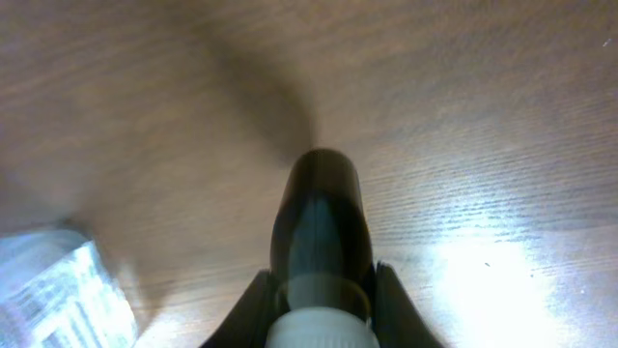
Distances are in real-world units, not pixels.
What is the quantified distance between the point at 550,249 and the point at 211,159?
0.23m

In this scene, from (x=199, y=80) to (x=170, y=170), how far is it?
0.06 meters

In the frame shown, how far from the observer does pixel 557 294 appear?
209 millimetres

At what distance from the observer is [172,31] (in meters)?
0.18

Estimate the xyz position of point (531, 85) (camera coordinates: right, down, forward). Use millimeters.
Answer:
(124, -48, 171)

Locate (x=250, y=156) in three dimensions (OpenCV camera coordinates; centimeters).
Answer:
(-3.5, -1.1, 19.8)

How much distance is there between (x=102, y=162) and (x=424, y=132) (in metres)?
0.21

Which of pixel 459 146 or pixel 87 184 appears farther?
pixel 87 184

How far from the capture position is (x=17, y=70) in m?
0.20

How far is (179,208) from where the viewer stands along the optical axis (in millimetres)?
215

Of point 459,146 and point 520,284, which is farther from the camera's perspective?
point 520,284

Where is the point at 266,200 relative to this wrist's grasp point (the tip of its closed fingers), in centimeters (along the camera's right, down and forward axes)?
(-2.6, -1.7, 11.2)

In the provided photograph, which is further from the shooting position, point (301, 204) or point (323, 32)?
point (323, 32)

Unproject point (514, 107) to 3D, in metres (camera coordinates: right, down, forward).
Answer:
(0.117, -0.037, 0.175)

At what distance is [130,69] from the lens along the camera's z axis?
0.19 m

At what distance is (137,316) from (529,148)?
0.30 meters

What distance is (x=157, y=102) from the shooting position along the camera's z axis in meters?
0.19

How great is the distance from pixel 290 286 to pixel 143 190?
173 mm

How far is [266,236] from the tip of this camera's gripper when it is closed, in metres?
0.12

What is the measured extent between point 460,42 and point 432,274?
0.481 feet

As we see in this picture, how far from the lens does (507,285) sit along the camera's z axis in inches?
8.28

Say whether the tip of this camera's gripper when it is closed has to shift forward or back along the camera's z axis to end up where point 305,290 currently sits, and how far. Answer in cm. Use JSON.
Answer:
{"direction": "back", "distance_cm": 1.9}

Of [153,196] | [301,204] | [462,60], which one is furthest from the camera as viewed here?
[153,196]

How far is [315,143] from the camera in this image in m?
0.19

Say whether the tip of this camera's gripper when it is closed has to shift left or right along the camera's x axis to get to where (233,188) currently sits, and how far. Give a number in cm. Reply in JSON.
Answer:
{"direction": "left", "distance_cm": 4.8}

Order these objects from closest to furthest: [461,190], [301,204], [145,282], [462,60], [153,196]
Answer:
[301,204], [462,60], [461,190], [153,196], [145,282]

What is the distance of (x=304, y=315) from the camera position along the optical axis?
68mm
